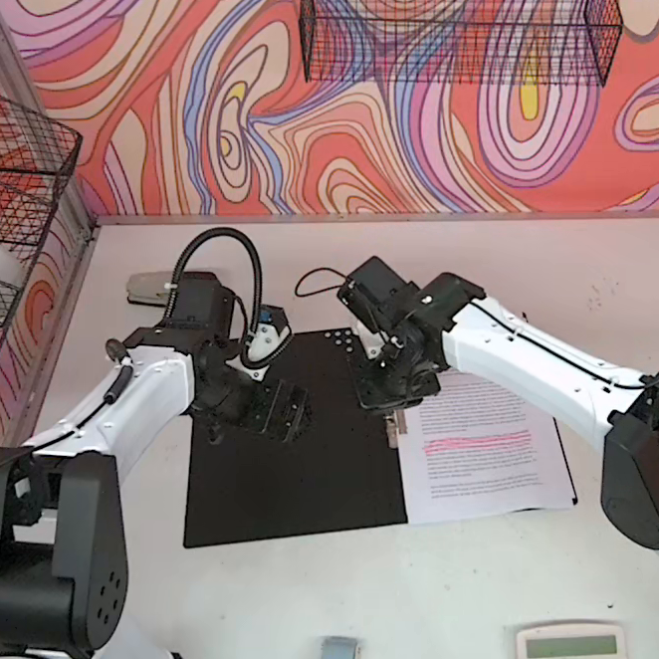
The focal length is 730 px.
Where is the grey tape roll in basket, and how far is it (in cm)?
(3, 266), 75.0 cm
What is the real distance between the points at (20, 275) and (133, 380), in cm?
24.9
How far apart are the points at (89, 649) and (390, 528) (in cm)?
46.9
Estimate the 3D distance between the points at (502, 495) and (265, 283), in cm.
39.8
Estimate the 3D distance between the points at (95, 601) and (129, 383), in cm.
17.5
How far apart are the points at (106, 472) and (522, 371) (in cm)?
33.7
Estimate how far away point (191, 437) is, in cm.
93.4
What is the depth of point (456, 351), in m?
0.670
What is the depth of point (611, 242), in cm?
122.2
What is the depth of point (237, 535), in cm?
89.3
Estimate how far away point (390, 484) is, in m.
0.932
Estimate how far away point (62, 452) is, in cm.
48.9
